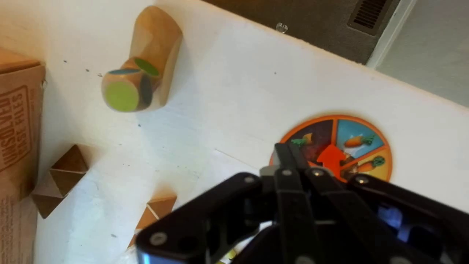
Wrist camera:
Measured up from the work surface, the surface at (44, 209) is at 2.0 centimetres.
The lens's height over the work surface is 19.0 centimetres.
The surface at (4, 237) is 3.7 centimetres above the work surface.
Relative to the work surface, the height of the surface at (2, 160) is 3.8 centimetres.
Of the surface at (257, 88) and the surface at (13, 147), the surface at (257, 88) is lower.
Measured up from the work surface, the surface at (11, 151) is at 3.1 centimetres.
